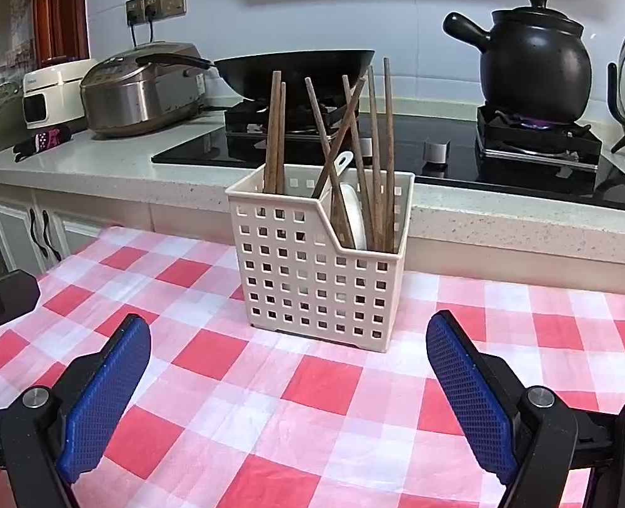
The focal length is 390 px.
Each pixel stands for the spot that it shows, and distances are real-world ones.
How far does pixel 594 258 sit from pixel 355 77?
489 millimetres

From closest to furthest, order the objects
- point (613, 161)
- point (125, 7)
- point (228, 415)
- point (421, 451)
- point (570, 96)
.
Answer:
point (421, 451), point (228, 415), point (570, 96), point (613, 161), point (125, 7)

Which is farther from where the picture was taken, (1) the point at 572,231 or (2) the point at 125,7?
(2) the point at 125,7

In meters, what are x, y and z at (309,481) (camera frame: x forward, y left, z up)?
(0.236, 0.000, -0.159)

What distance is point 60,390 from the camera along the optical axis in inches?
3.05

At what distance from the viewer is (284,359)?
345 mm

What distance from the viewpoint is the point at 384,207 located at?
1.121 ft

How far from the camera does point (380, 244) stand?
337mm

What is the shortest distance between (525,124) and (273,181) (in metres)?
0.444

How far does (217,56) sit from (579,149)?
3.156 ft

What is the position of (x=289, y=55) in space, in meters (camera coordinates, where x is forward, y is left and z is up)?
(0.539, 0.033, 0.305)

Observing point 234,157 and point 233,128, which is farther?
point 233,128

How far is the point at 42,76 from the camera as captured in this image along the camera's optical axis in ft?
2.725

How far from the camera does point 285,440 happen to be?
0.877ft

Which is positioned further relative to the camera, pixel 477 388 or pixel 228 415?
pixel 228 415

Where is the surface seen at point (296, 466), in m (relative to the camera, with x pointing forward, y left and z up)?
(0.247, 0.009, -0.153)

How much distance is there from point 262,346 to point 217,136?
1.573ft

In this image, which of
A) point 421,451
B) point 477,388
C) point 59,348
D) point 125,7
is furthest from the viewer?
point 125,7

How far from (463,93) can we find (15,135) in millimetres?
1607

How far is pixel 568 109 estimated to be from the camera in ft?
1.593

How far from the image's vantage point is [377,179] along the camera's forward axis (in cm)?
33.6

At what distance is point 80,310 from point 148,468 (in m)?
0.244

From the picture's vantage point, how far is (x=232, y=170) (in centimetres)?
53.0
